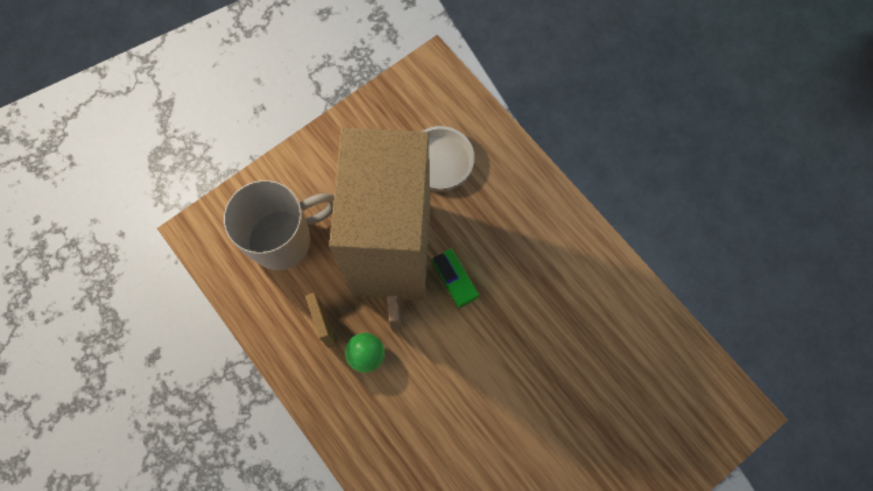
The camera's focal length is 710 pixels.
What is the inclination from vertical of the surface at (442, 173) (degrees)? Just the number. 90
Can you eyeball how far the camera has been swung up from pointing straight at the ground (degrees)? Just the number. 17
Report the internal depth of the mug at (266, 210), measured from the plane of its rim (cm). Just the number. 9
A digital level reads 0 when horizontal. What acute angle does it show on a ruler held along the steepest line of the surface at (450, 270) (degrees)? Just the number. 1
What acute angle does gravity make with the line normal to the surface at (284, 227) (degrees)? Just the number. 0
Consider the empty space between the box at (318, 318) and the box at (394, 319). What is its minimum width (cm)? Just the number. 6
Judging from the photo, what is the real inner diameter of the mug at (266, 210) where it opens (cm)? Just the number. 8
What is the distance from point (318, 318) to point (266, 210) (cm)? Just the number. 16
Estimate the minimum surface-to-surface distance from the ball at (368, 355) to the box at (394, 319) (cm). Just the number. 2
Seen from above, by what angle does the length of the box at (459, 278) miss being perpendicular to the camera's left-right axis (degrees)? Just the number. 29
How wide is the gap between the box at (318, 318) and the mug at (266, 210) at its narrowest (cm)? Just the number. 5
